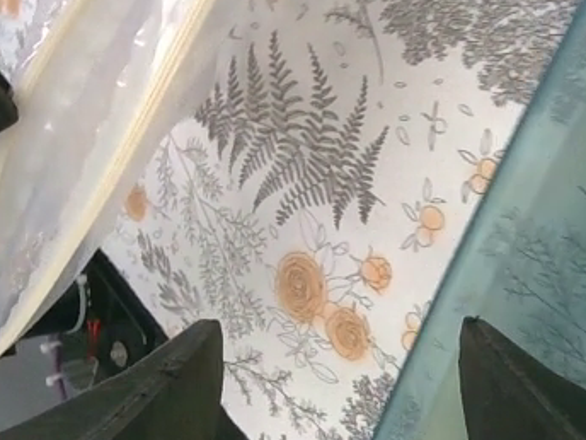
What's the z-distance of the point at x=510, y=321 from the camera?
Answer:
28 centimeters
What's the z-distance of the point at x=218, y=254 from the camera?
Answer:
42 centimeters
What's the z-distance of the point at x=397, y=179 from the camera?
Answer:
32 centimeters
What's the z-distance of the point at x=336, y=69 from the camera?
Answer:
34 centimeters
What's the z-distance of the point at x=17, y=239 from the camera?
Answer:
19 centimeters
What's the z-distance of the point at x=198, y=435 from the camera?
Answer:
12 centimeters
